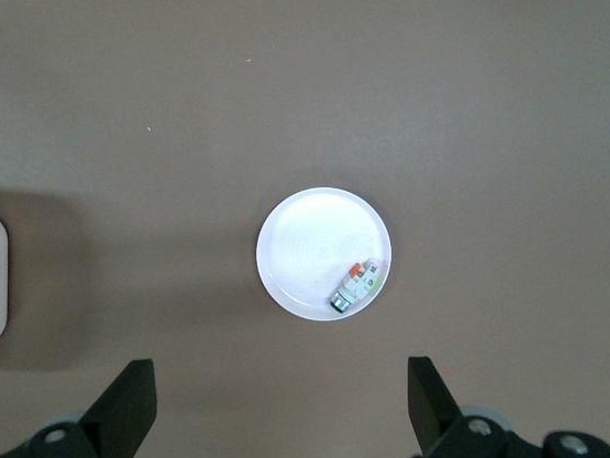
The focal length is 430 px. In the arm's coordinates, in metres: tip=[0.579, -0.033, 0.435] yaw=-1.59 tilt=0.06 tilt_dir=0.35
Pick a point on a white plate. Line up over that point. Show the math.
White plate: pixel (323, 231)
Spot straight below the gripper: (306, 234)
Error right in the picture ≈ 0.024 m
Error up in the picture ≈ 0.004 m
Picture right, in the arm's axes = (cos(yaw), sin(yaw)) = (cos(-1.59), sin(-1.59)) = (-0.019, -1.000)
Picture up, in the arm's axes = (-sin(yaw), cos(yaw)) = (1.000, -0.019)
Move = error right × picture right + error up × picture up = 0.024 × (-0.019, -1.000) + 0.004 × (1.000, -0.019) = (0.004, -0.024) m
Target = tip + move = (0.579, -0.033) + (0.004, -0.024) = (0.583, -0.057) m
Distance to move = √(0.004² + (-0.024)²) = 0.024 m
Lined up before the move (within 0.02 m)? 0.024 ≥ 0.02, so no
